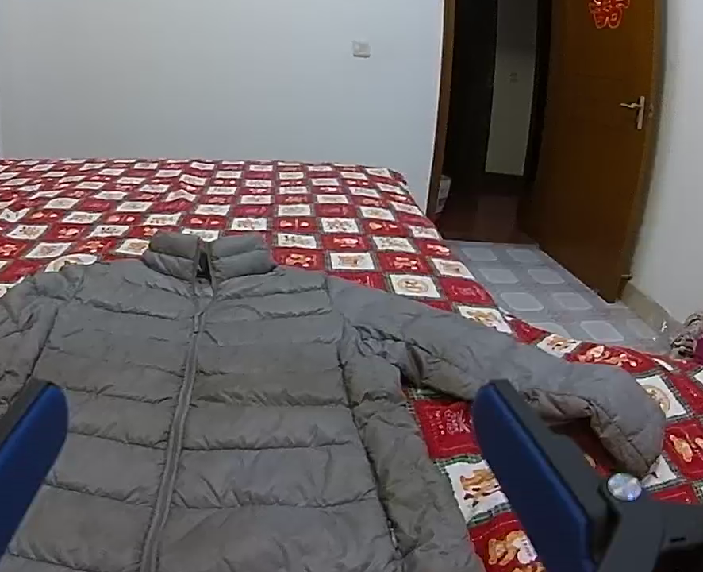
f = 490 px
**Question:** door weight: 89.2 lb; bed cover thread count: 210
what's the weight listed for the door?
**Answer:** the door is listed at 89.2 lb.

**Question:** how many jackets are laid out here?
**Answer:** just one

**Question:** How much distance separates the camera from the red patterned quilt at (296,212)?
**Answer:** Approximately 4 feet.

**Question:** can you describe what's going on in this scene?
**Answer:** a grey puffer jacket is spread out on a bed with a red and white patterned cover, and two dark blue gripper fingers reach in from the sides. behind the bed there's a plain white wall, and a brown wooden door stands open on the right.

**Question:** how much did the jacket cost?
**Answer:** can't tell from the photo

